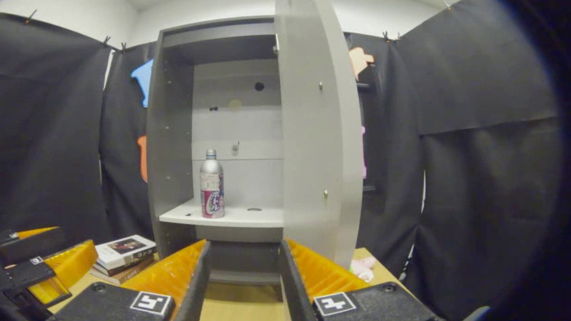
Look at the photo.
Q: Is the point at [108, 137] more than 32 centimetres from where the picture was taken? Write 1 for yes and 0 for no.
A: 1
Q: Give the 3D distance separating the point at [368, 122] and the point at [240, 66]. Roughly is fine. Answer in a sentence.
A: Going straight from the point at [368, 122] to the point at [240, 66] covers 67 centimetres.
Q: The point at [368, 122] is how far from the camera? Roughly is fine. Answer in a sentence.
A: Along the camera's viewing axis, the point at [368, 122] is 99 centimetres out.
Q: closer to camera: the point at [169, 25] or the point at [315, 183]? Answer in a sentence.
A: Out of the point at [169, 25] and the point at [315, 183], closest to the camera is the point at [315, 183].
